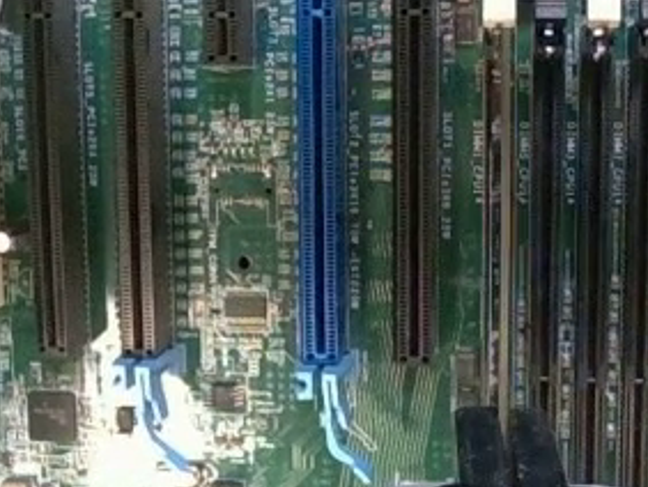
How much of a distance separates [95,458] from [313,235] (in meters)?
0.078

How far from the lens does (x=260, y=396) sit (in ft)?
0.699

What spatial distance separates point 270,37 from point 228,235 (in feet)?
0.148

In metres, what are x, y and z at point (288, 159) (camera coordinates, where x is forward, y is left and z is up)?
(0.203, 0.008, 0.019)

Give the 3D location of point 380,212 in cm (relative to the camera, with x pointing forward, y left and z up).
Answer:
(20.0, -1.3, 0.7)

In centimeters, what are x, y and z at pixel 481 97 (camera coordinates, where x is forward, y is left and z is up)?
(19.1, -3.4, 3.1)

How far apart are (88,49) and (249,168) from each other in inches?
1.76

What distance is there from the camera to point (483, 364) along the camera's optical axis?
0.201m

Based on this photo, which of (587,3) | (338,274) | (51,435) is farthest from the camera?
(51,435)

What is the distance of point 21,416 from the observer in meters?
0.225

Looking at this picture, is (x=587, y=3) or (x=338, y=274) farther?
(x=338, y=274)

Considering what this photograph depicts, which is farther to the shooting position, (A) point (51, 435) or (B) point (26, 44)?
(A) point (51, 435)

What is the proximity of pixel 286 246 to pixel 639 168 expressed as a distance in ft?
0.261

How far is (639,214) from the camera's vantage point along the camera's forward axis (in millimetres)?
187

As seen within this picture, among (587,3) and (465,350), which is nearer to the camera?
(587,3)

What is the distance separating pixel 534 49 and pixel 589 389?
7.5 centimetres

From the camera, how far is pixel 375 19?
7.62 inches

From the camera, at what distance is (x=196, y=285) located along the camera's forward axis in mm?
212

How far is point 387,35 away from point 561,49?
0.038 meters

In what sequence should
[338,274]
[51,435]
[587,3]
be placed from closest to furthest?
1. [587,3]
2. [338,274]
3. [51,435]

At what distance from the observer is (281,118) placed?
0.661ft

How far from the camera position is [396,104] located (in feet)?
0.628

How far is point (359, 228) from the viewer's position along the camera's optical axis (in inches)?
7.94
